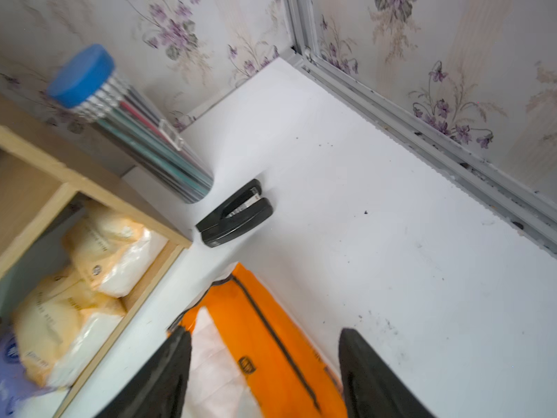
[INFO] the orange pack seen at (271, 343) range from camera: 183mm
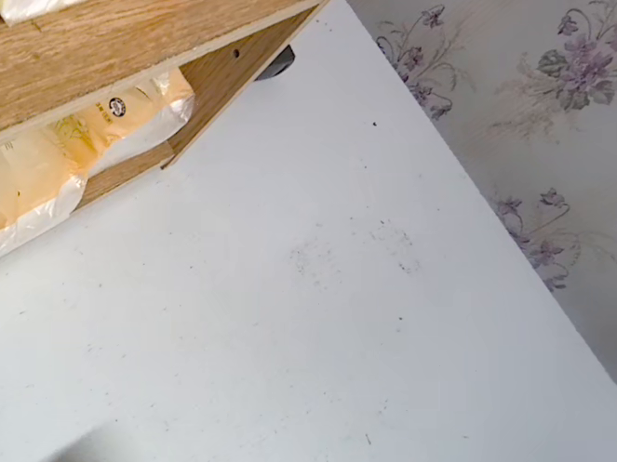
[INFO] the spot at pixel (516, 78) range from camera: 772mm
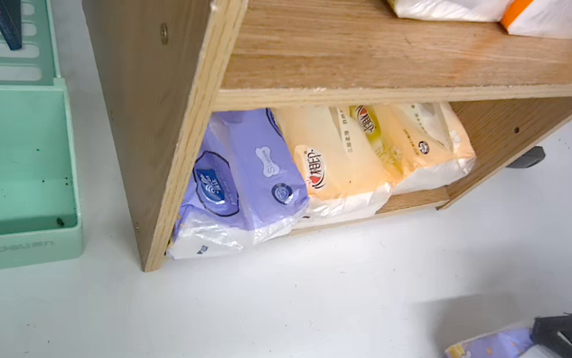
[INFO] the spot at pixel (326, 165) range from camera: 304mm
